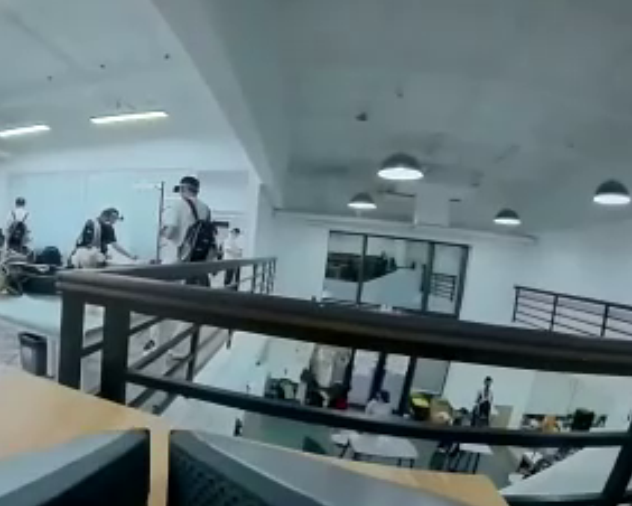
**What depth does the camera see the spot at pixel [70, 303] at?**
2.3ft

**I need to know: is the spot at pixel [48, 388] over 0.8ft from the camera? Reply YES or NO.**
YES

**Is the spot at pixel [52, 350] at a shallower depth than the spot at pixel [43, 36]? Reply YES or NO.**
YES

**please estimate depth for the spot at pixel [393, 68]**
12.7ft

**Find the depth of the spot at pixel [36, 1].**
7.3ft

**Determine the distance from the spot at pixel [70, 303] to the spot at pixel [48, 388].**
0.8ft

